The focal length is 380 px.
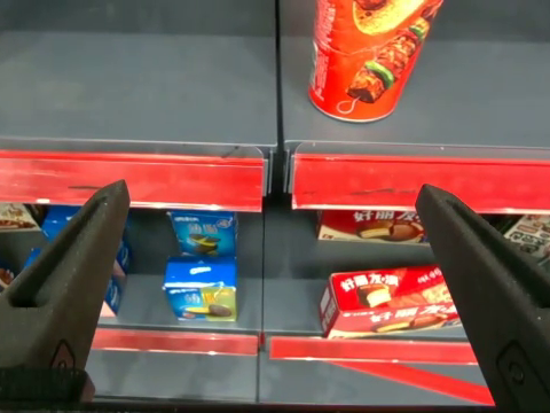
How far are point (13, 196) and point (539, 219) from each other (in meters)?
0.670

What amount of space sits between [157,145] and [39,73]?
5.40 inches

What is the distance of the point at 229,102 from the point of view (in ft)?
0.901

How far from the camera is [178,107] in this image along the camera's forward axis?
271mm

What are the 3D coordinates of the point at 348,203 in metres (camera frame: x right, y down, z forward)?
(0.050, -0.002, 0.261)

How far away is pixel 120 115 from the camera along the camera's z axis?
10.42 inches

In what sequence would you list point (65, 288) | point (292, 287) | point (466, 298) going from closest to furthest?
point (65, 288)
point (466, 298)
point (292, 287)

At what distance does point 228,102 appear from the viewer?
0.901 feet

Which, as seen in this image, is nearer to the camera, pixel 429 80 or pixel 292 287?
pixel 429 80

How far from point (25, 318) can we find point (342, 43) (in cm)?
21.4

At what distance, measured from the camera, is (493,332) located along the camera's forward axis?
8.9cm

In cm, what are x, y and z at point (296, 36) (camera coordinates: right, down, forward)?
(1.8, -14.8, 32.7)

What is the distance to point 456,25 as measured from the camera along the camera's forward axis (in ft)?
1.117

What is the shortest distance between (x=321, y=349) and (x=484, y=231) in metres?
0.516

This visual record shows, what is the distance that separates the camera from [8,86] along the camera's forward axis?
0.922ft

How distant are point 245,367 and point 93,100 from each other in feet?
2.326

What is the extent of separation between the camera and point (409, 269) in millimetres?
516

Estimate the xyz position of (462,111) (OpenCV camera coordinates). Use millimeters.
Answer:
(133, -67, 275)

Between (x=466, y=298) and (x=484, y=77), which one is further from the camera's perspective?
(x=484, y=77)

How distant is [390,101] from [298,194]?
0.288ft

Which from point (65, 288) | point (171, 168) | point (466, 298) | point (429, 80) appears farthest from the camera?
point (429, 80)

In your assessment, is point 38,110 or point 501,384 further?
point 38,110

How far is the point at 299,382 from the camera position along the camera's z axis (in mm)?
819
